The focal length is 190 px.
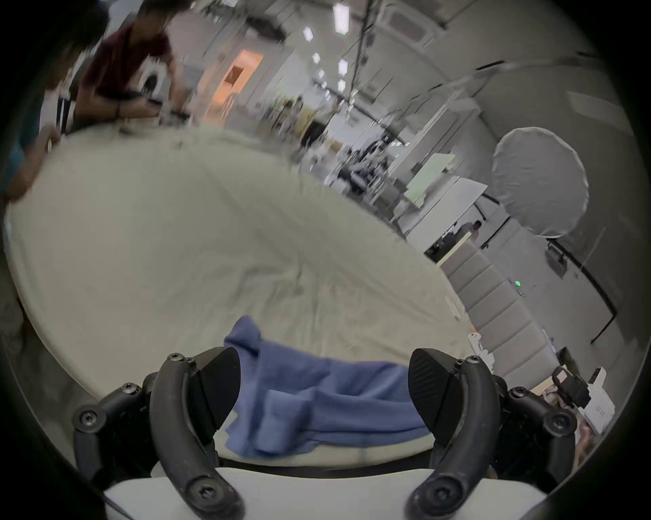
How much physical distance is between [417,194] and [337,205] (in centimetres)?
360.9

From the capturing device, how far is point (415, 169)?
5.137m

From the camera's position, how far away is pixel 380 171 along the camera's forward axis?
3916 millimetres

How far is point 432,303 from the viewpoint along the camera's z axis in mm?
705

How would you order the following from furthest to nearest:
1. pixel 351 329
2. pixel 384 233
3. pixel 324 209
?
pixel 384 233 > pixel 324 209 > pixel 351 329

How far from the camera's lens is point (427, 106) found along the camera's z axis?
190.27 inches

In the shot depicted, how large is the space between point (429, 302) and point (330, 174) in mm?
3922

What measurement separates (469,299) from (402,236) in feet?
9.763

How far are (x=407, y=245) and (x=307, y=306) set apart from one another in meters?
1.035

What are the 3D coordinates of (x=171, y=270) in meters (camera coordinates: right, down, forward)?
(-0.201, 0.013, 0.200)

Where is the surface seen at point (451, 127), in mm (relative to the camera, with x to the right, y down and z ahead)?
(3966, -4199, 4260)

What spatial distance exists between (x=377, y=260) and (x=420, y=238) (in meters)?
2.992

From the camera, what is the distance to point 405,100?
16.643ft

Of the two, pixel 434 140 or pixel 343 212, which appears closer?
pixel 343 212

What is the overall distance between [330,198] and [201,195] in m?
0.592

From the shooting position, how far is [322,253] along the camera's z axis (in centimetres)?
45.5

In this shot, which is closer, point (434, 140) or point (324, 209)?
point (324, 209)

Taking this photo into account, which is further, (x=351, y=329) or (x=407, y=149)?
(x=407, y=149)

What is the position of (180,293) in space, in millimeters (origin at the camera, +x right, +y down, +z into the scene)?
(-178, 40, 191)

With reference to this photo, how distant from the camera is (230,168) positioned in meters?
0.492

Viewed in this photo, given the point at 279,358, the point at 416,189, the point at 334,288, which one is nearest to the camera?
the point at 279,358

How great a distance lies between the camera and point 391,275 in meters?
0.627

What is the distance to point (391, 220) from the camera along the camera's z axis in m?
4.051
